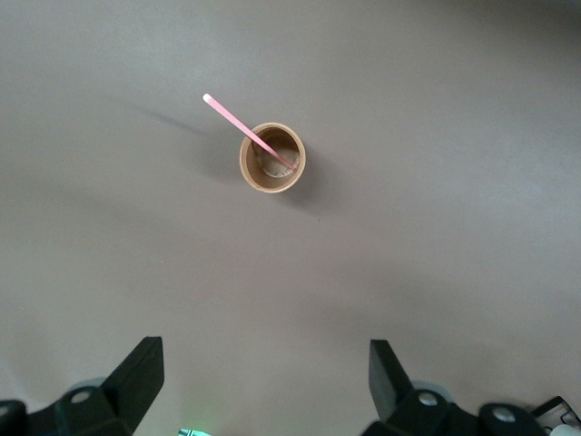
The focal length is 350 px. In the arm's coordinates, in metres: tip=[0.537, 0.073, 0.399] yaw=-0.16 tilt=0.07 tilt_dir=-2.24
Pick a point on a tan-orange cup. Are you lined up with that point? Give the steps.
Tan-orange cup: pixel (269, 173)
Where the gripper would land: (291, 212)
Gap right in the image ~ -0.033 m
Gap up in the image ~ 0.064 m
Image right, in the arm's axes = (cos(yaw), sin(yaw)) = (cos(-0.16), sin(-0.16)) = (0.987, -0.159)
Image up, in the arm's axes = (-sin(yaw), cos(yaw)) = (0.159, 0.987)
Move = gap right * image right + gap up * image up = -0.033 * (0.987, -0.159) + 0.064 * (0.159, 0.987) = (-0.022, 0.068) m
Goal = tip + move = (0.537, 0.073) + (-0.022, 0.068) = (0.515, 0.141) m
Length of the move = sqrt((-0.022)**2 + 0.068**2) = 0.071 m
Lined up (within 0.02 m)? 0.071 >= 0.02, so no
